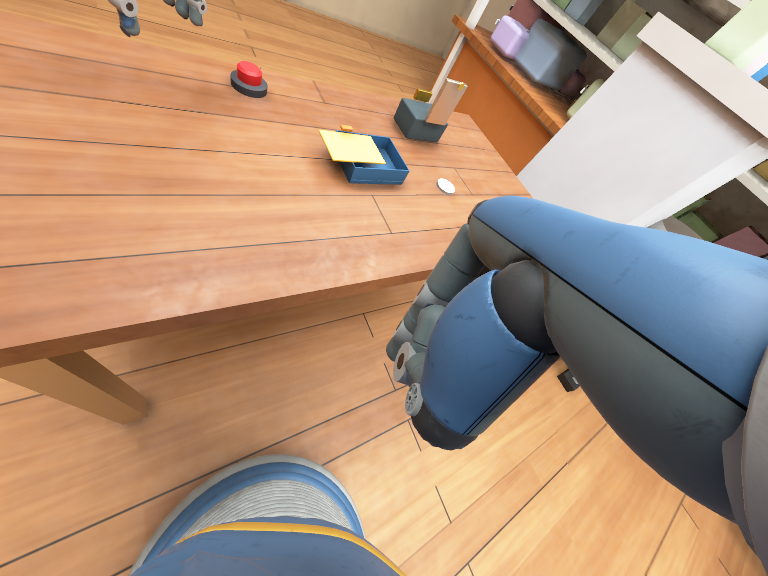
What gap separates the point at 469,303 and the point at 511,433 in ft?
5.166

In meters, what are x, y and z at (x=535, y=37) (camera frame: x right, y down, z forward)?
(1.136, -1.878, 2.136)

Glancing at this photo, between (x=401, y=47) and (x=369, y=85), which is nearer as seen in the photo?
(x=369, y=85)

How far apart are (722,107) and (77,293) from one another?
1470 millimetres

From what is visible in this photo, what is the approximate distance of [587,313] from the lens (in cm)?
8.0

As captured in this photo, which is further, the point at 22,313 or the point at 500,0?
the point at 500,0

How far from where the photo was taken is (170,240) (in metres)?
0.449

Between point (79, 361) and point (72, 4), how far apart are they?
249.0 centimetres

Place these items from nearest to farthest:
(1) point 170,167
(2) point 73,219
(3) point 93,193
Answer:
(2) point 73,219 < (3) point 93,193 < (1) point 170,167

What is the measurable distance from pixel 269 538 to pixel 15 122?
0.718m

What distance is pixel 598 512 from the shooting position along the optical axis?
1.367 m

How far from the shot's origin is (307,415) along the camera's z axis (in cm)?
108.2

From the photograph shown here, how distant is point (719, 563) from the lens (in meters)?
1.500

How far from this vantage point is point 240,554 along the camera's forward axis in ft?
0.961

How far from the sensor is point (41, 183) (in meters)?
0.416

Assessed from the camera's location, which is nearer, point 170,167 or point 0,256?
point 0,256

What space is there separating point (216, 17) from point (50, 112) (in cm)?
263.4

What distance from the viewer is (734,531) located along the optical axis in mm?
1659

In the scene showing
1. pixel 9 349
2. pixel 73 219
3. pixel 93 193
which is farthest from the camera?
pixel 93 193

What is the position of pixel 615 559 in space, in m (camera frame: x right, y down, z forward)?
(1.041, 1.221, 1.282)

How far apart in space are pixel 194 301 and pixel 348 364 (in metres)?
0.894

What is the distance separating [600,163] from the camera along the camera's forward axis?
1.024 meters

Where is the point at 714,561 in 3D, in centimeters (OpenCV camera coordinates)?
(173.3, 143.4, 149.4)
